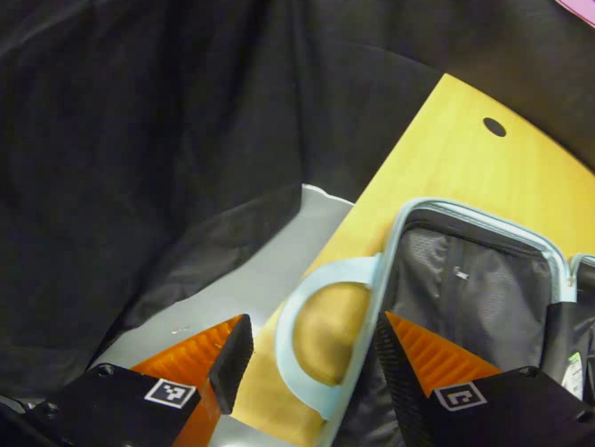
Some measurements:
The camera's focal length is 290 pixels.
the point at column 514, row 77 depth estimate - 38.7 cm
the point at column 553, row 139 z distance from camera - 43.6 cm
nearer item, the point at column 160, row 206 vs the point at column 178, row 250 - the point at column 160, row 206
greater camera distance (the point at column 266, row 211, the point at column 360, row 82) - the point at column 266, row 211
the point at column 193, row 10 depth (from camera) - 33.5 cm
